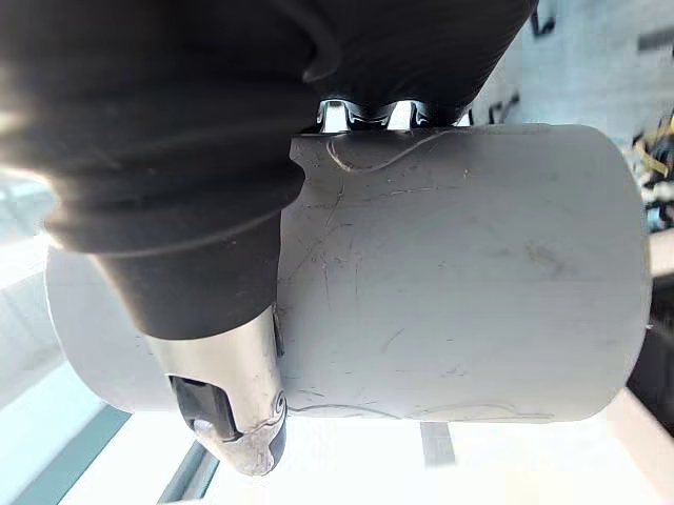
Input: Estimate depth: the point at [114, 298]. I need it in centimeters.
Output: About 9 cm from the camera.
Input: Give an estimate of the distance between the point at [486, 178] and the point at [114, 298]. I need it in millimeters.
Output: Straight line: 104 mm.
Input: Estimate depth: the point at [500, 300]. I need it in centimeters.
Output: Somewhere near 8 cm.
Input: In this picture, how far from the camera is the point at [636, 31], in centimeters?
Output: Estimated at 96 cm.
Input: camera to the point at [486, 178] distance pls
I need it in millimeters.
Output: I'd estimate 76 mm.
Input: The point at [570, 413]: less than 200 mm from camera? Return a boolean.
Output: true
